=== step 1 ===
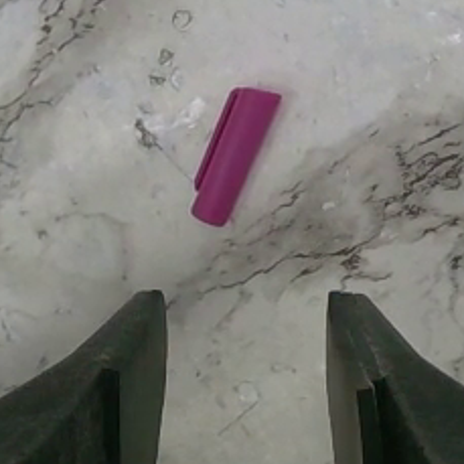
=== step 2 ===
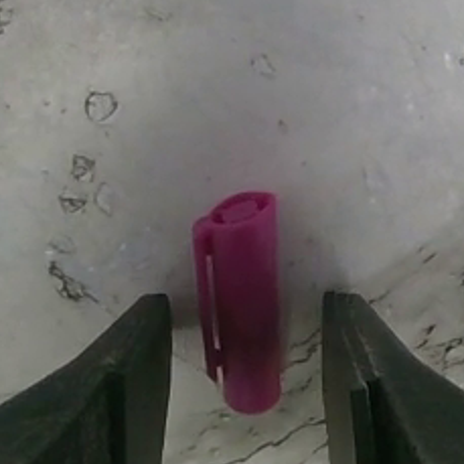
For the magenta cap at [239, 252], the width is 0.015 metres.
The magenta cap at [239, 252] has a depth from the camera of 0.139 metres.
